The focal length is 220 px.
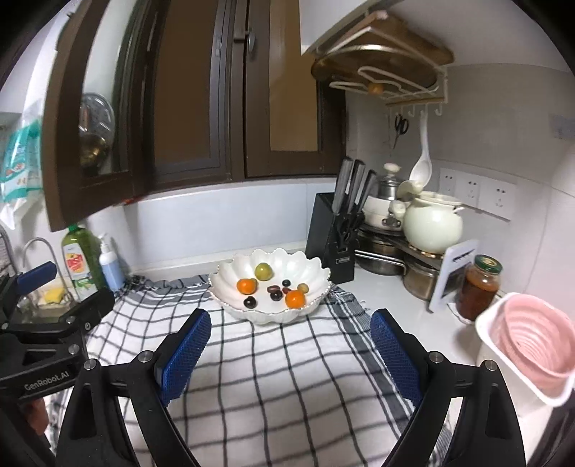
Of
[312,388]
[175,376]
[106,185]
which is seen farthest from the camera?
[106,185]

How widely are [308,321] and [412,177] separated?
1.502ft

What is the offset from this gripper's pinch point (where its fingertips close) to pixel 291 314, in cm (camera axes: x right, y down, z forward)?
(-0.1, 8.7, 26.8)

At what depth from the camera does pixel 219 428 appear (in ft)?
0.734

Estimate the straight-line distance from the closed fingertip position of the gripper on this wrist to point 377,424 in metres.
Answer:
0.265

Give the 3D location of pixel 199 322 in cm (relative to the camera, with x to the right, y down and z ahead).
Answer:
(-4.5, 3.7, 9.8)

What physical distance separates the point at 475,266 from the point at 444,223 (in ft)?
0.446

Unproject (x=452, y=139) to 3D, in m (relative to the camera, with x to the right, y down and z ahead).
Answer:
(0.466, -0.310, 0.455)

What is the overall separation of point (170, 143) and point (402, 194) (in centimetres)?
72.2

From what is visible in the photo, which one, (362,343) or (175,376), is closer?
(175,376)

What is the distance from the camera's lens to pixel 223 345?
38.5cm

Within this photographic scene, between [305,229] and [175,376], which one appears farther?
[305,229]

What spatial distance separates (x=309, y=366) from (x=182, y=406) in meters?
0.225

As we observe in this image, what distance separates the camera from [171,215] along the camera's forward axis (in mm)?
551

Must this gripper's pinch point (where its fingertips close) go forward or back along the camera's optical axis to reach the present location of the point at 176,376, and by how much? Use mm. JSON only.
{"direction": "back", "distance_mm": 59}

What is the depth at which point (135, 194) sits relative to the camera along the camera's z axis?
477 millimetres

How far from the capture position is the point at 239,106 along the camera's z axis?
0.557m

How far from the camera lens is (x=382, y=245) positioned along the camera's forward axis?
58.7 centimetres

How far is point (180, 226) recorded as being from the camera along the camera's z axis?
57.2 centimetres

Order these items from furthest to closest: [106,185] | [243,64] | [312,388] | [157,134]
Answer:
[157,134]
[243,64]
[106,185]
[312,388]

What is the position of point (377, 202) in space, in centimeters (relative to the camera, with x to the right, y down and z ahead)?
(24.4, -12.7, 58.4)

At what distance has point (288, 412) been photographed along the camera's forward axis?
0.847 ft

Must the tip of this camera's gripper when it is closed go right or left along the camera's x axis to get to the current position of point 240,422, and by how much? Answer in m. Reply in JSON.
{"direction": "left", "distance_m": 0.073}

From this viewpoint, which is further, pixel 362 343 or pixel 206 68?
pixel 206 68

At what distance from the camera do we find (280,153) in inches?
25.93

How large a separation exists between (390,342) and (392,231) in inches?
21.47
